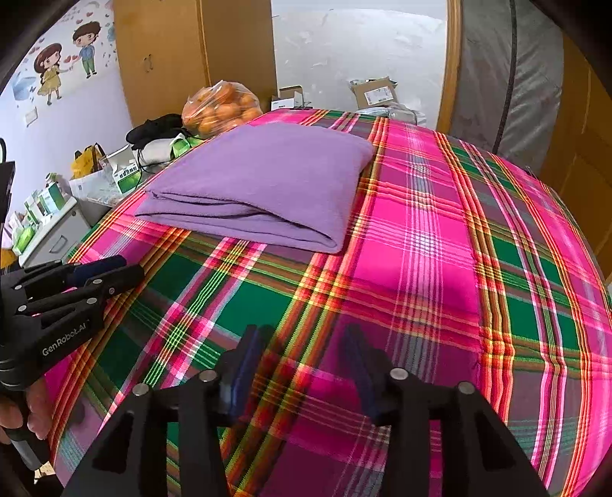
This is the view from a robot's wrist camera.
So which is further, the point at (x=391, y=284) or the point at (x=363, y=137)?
the point at (x=363, y=137)
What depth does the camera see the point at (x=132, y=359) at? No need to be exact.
5 inches
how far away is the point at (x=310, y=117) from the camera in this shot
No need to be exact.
17 inches
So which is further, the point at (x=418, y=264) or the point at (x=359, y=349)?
the point at (x=418, y=264)
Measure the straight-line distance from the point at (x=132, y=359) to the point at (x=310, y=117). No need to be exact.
20 inches
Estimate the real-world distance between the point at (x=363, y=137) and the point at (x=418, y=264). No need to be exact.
11 inches
